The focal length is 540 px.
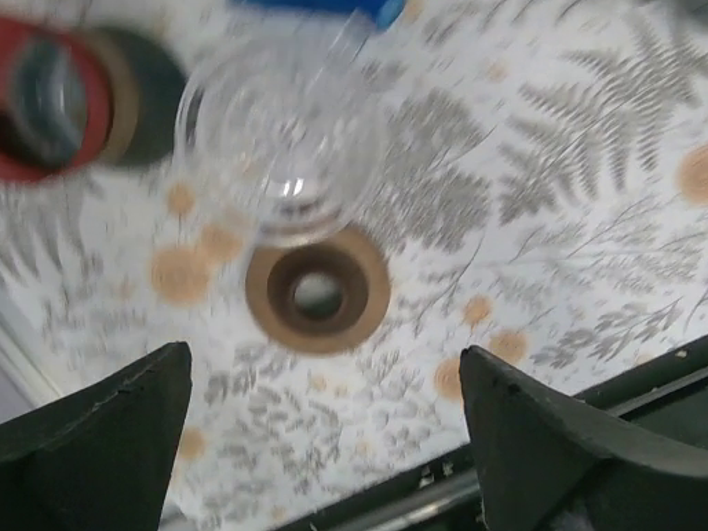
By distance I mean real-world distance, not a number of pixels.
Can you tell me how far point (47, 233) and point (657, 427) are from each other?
478mm

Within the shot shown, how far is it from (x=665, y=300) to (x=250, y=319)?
29.9cm

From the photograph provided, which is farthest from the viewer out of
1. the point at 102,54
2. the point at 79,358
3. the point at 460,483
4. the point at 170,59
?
the point at 460,483

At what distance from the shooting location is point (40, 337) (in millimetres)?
388

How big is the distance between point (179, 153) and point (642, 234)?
1.043 feet

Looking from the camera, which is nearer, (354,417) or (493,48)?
(493,48)

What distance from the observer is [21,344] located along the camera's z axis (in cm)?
39.6

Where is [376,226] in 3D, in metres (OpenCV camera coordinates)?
(0.015, -0.027, 0.370)

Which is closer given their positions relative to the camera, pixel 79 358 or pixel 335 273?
pixel 335 273

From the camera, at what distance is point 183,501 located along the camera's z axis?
1.427 ft

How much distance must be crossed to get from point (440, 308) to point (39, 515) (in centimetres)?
33.7

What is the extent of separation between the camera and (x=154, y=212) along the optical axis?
14.27 inches

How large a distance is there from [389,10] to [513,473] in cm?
27.1

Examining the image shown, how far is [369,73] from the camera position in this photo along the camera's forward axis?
0.341 metres

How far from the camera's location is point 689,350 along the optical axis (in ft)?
1.328

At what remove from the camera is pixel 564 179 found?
1.193ft

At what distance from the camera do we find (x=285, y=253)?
362mm

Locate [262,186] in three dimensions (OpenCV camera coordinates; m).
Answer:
(-0.061, -0.053, 0.359)

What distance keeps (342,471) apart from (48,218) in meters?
0.292

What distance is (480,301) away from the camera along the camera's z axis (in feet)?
1.273

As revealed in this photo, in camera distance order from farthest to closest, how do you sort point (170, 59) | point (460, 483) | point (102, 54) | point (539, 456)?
point (460, 483), point (170, 59), point (102, 54), point (539, 456)

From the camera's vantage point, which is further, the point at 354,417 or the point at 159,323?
the point at 354,417

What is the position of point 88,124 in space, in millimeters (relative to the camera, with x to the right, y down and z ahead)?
(-113, -60, 225)
